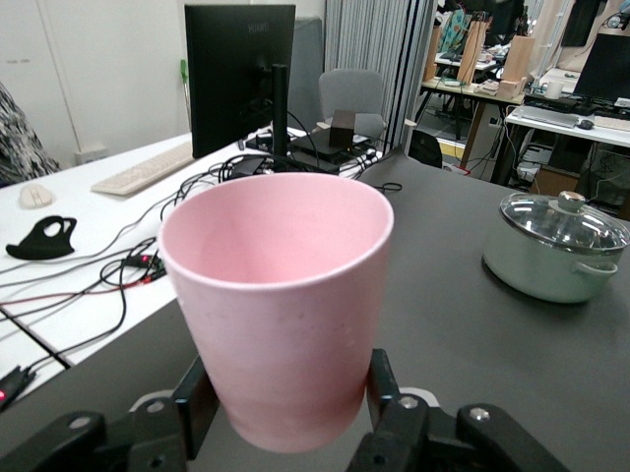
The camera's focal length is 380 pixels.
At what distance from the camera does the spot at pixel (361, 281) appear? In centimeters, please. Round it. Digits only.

10

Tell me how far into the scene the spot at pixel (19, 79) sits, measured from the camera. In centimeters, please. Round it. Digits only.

180

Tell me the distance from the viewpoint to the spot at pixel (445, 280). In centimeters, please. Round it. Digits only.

80

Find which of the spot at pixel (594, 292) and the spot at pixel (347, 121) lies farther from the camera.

spot at pixel (347, 121)

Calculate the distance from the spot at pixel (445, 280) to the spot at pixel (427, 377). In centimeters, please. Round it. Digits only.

26

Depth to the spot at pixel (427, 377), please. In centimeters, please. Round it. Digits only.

59

